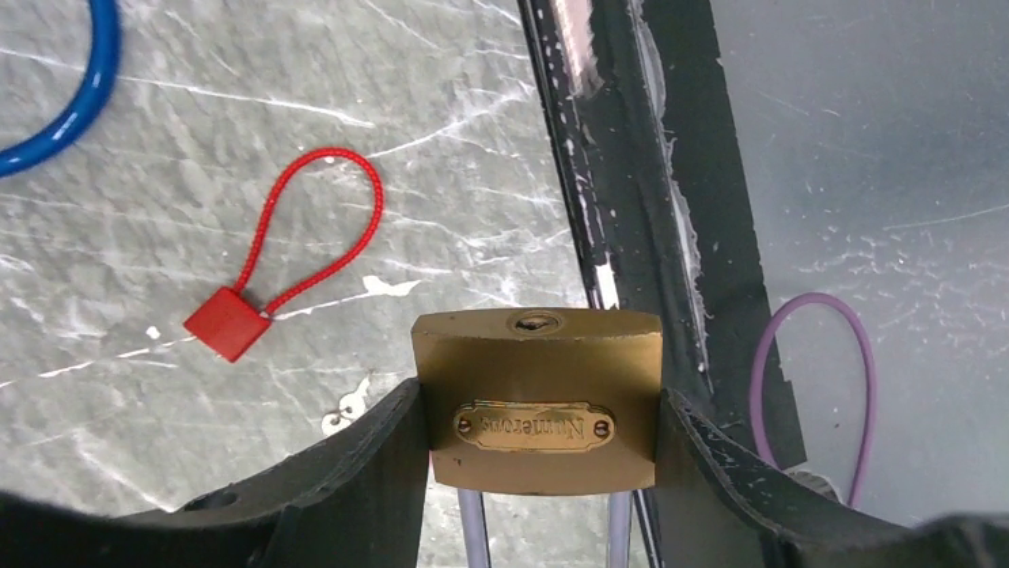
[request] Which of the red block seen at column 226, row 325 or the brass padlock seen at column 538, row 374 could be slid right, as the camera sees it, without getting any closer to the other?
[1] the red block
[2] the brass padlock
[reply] [2]
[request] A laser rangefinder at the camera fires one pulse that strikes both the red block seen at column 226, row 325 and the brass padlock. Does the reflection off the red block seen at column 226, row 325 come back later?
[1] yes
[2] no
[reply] [1]
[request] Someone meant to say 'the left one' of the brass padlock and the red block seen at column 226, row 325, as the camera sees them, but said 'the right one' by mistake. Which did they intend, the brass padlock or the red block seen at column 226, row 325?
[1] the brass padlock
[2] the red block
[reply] [2]
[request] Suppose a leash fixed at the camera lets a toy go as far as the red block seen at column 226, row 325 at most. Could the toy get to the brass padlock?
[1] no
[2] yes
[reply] [2]
